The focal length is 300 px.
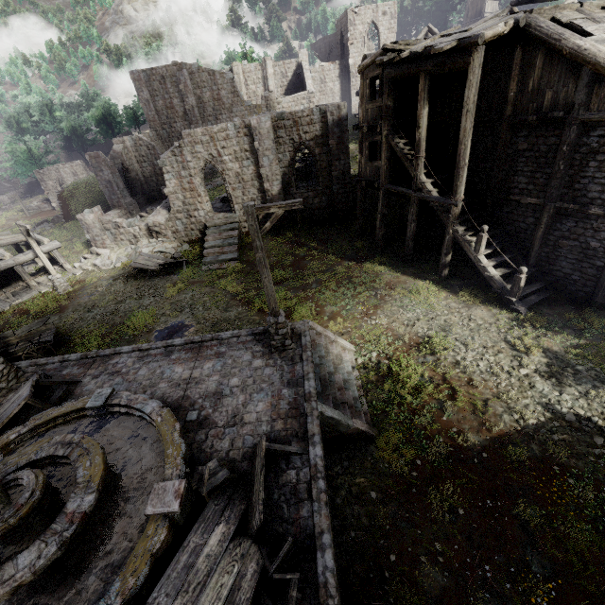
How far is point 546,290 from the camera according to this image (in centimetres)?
1284

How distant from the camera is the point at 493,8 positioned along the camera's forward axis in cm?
4541

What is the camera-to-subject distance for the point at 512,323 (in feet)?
38.5

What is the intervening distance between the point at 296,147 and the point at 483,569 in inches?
875

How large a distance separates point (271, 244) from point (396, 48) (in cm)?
1283

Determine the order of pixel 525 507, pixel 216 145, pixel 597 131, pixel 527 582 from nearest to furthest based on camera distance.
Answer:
pixel 527 582, pixel 525 507, pixel 597 131, pixel 216 145

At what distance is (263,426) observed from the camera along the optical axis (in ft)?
25.8

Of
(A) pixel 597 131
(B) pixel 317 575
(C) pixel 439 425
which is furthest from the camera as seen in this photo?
(A) pixel 597 131

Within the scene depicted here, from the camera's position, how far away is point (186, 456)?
689 centimetres

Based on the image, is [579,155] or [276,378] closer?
[276,378]

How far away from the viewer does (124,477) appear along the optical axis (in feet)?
22.0

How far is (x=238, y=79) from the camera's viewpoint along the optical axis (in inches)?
1630

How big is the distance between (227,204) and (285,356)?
66.1 feet

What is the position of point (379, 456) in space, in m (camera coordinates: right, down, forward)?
(2.12, 4.22, 8.31)

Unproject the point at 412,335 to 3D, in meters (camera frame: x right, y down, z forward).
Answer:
(4.40, 1.30, 12.09)

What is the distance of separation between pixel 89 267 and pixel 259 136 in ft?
52.7

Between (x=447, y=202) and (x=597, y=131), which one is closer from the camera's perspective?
(x=597, y=131)

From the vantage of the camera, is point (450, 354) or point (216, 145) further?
point (216, 145)

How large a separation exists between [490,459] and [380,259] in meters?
12.2

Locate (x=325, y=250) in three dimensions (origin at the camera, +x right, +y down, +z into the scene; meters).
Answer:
(1.55, -3.45, 20.27)

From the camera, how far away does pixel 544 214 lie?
11945mm

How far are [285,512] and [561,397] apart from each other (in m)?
8.66

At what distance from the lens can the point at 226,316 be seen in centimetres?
1512
